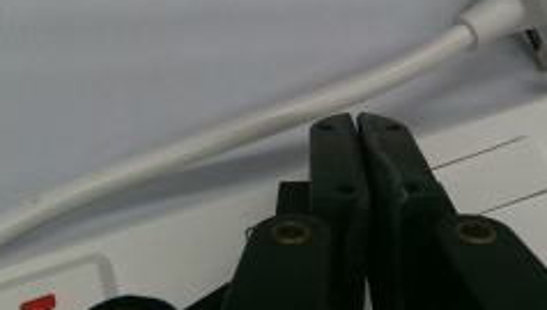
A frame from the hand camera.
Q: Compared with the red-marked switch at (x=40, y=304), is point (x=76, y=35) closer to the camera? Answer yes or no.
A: No.
